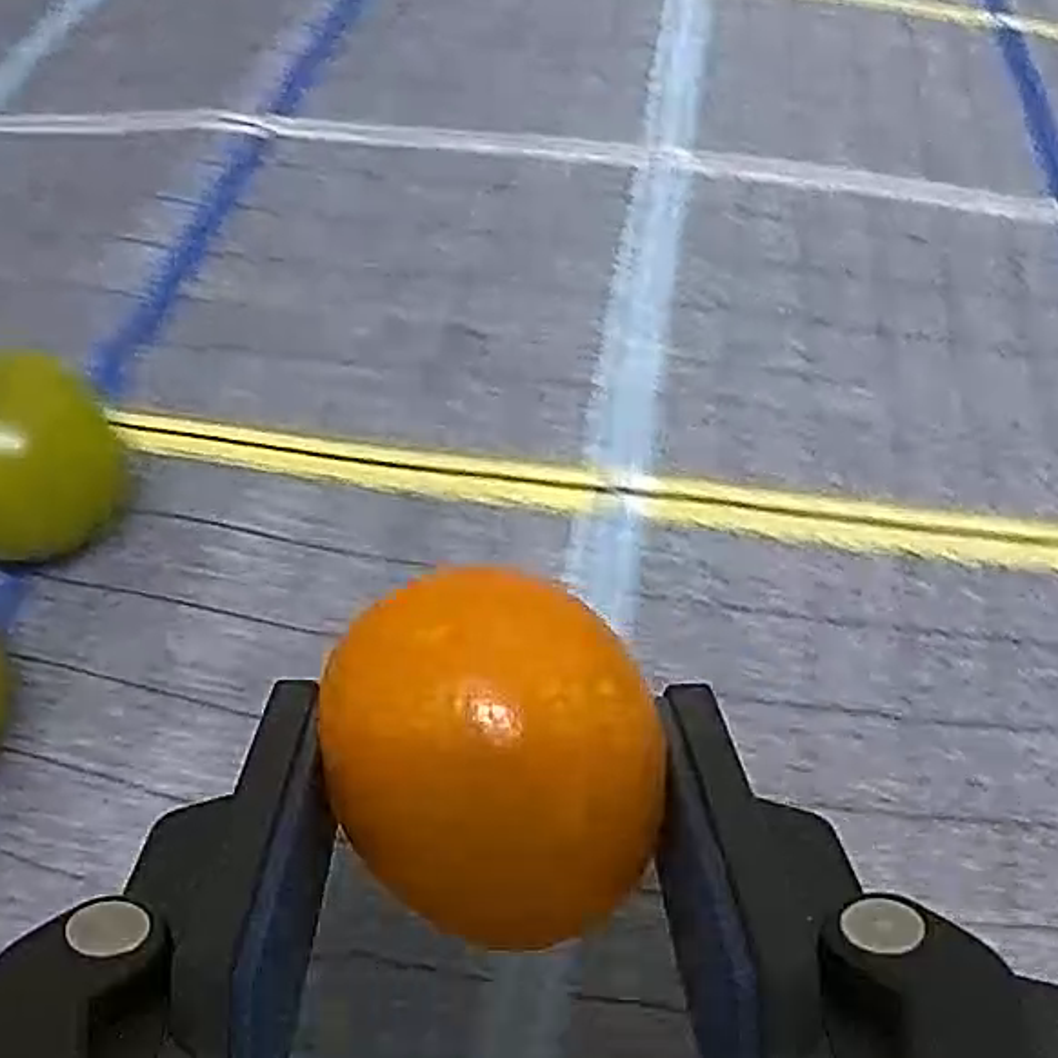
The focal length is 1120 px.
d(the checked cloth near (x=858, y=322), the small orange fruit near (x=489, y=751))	16 centimetres.
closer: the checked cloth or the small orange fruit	The small orange fruit.
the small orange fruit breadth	3 centimetres.
